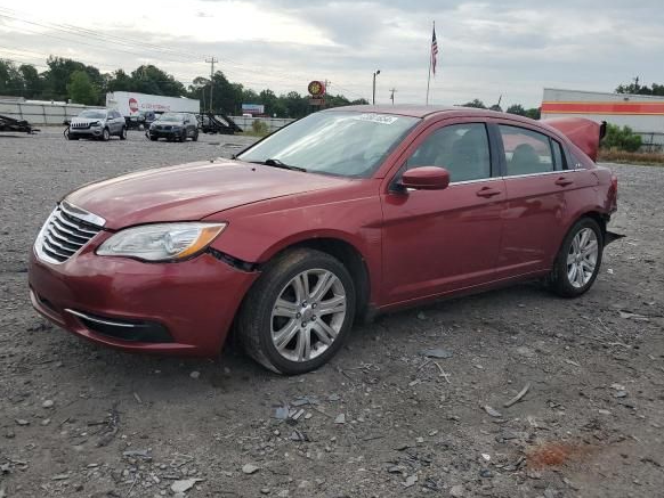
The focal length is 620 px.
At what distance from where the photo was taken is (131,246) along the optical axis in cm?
320

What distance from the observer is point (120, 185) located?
12.7ft

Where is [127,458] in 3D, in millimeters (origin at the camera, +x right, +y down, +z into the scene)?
(-917, 941, 2789)

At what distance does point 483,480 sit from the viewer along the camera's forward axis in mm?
2756

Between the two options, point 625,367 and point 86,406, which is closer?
point 86,406

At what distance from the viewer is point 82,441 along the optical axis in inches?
114

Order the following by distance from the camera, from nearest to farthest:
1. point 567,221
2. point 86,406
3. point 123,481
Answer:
point 123,481 < point 86,406 < point 567,221

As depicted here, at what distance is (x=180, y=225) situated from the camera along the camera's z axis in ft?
10.6

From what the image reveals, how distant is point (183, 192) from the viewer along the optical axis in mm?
3600

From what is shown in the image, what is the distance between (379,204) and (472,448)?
1566 millimetres

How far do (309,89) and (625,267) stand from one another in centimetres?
2162

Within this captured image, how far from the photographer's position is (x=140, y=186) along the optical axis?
377 centimetres

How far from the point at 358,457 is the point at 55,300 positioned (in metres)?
1.82

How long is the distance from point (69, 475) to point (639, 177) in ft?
71.4

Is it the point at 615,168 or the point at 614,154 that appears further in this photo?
the point at 614,154

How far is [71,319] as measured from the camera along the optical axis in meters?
3.31

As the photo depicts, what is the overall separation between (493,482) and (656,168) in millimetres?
28485

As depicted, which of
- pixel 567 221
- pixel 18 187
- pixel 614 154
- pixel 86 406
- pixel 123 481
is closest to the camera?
pixel 123 481

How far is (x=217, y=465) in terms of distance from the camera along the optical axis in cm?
278

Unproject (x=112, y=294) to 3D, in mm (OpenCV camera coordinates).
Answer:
(-1100, 228, 3114)

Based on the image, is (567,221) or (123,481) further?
(567,221)

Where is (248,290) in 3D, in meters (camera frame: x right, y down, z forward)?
(-0.45, 0.22, 3.36)

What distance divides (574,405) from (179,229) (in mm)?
2414
